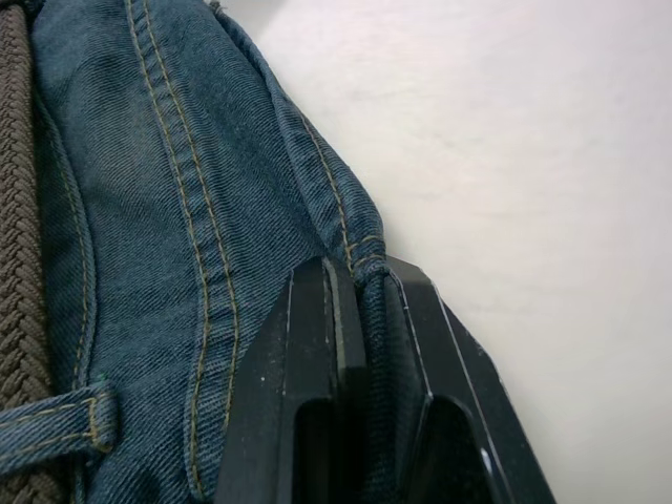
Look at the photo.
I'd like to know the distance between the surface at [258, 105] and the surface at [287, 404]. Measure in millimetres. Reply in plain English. The estimated distance from the surface at [287, 404] to the surface at [258, 105] is 86 mm.
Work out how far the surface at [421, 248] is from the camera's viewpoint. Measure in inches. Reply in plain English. Relative to the camera, the surface at [421, 248] sits at a depth of 4.1 in.
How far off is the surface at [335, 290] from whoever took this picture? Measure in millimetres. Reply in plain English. In this image, the depth of the surface at [335, 290] is roughly 72 mm.
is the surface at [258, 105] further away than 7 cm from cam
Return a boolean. True
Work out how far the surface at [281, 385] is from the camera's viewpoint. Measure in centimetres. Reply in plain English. The z-distance from the camera to the surface at [281, 385] is 5.9 cm.
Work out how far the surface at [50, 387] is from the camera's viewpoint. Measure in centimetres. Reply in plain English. From the viewpoint of this photo, the surface at [50, 387] is 8.9 cm away.
